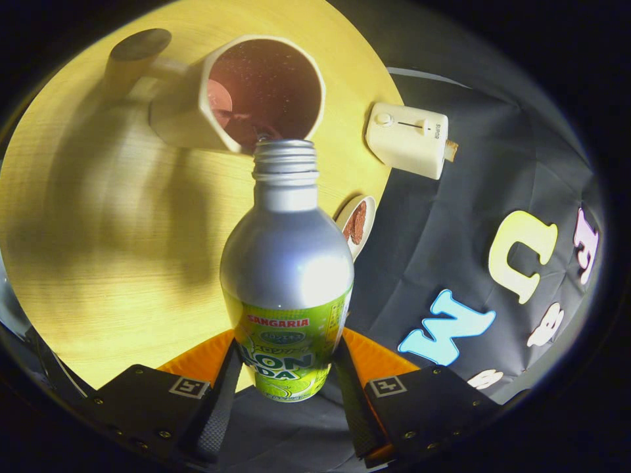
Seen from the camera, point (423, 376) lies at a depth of 2.7 inches.
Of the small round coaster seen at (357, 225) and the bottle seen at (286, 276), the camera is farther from the small round coaster.
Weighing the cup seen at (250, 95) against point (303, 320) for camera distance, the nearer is point (303, 320).
